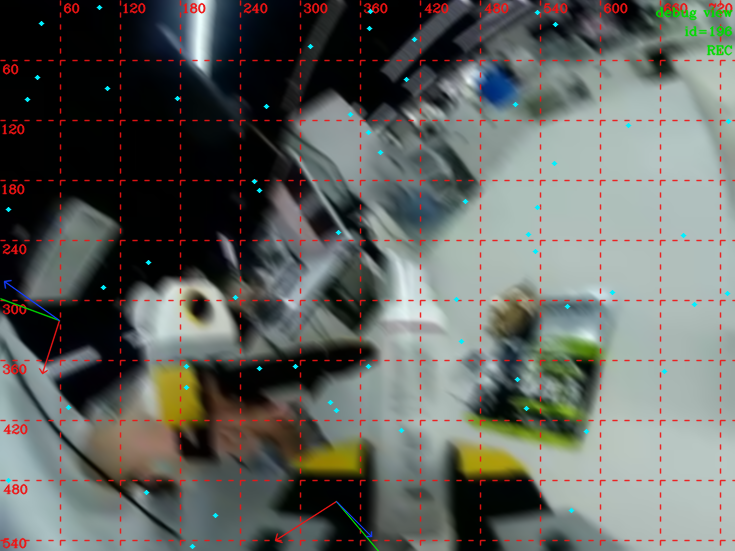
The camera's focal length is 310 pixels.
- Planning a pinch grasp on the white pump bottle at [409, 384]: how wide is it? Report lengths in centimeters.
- approx. 2.3 cm
